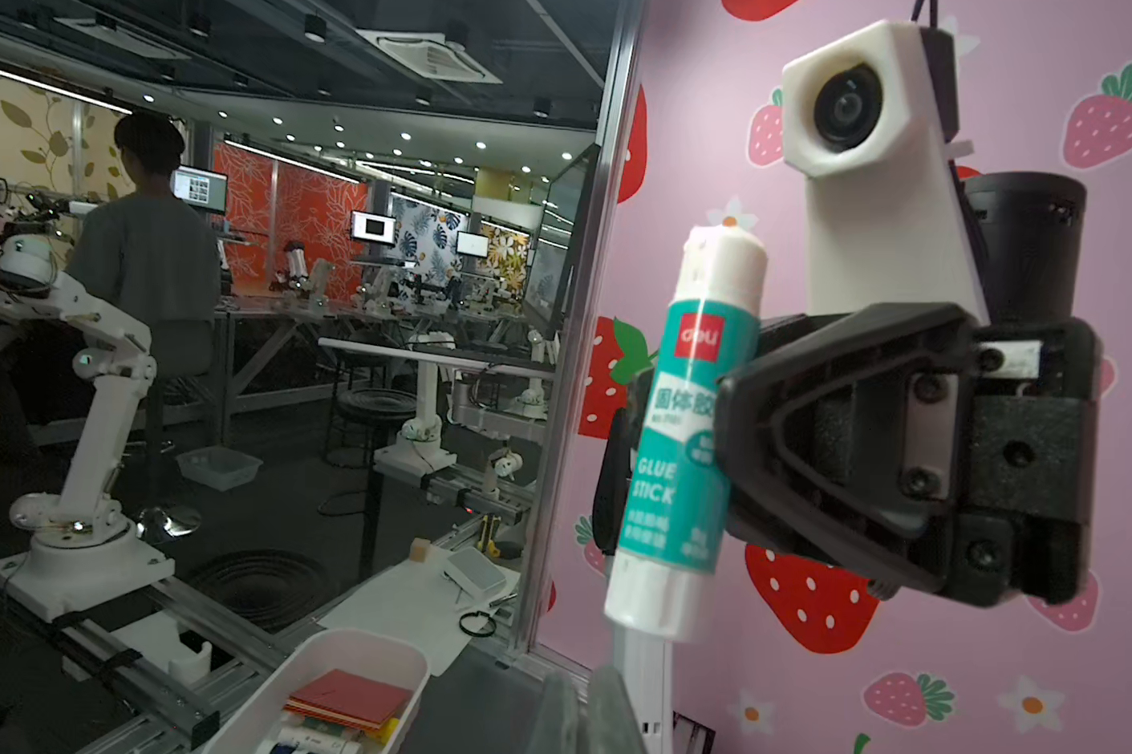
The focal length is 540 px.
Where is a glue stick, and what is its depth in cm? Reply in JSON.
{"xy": [680, 440], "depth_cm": 10.9}
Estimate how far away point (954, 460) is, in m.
0.13
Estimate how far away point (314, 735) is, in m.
0.56
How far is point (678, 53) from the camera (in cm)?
64.0
